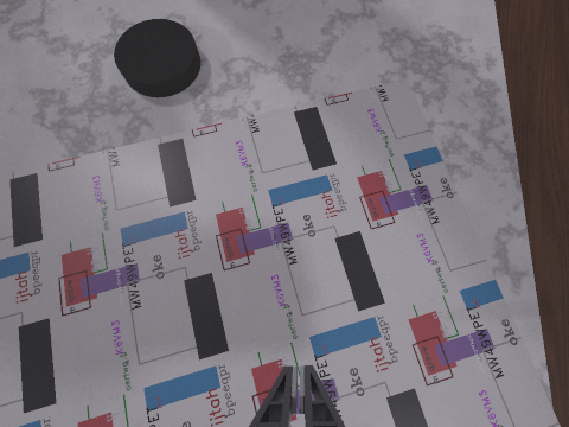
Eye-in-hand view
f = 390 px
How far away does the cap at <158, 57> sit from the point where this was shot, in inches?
about 9.1 in
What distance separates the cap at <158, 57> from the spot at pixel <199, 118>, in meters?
about 0.042 m
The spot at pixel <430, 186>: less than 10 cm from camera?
no
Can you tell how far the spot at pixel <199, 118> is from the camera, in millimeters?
about 231 mm
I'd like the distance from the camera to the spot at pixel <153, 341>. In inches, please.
about 7.6 in
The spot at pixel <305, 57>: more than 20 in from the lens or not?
no
